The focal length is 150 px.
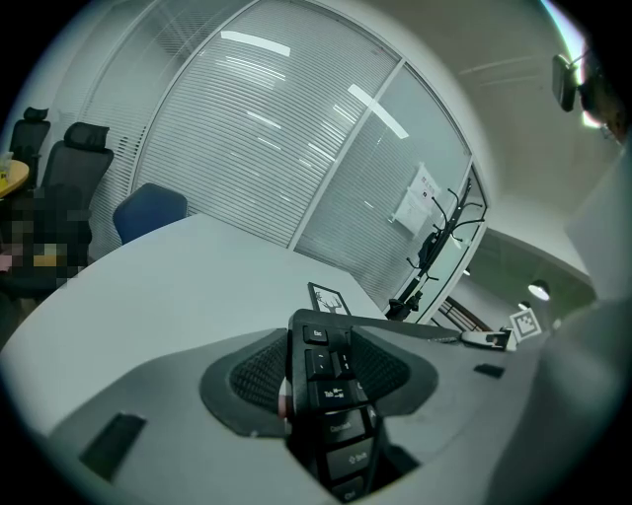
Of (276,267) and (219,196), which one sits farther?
(219,196)

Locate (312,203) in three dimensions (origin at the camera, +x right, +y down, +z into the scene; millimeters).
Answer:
(-25, -271, 782)

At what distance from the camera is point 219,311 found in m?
0.27

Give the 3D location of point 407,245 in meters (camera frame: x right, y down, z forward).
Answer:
(0.717, -0.066, 1.075)

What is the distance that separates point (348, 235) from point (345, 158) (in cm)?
46.1

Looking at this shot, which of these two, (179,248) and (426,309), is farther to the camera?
(426,309)

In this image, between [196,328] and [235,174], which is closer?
[196,328]

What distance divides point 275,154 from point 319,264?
0.65m

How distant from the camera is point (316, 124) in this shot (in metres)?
0.63

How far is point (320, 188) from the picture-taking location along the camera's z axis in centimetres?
76.0

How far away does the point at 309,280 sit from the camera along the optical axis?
2.043 ft

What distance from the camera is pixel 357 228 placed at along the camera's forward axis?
92.8 cm

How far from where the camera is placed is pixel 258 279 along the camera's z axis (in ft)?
1.46

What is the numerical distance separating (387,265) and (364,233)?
14.62 inches

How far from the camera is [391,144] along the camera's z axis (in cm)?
75.2

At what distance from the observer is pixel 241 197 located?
27.32 inches

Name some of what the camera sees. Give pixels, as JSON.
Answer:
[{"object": "keyboard", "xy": [331, 408]}]

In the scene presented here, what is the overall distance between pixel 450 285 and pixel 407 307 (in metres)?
1.33
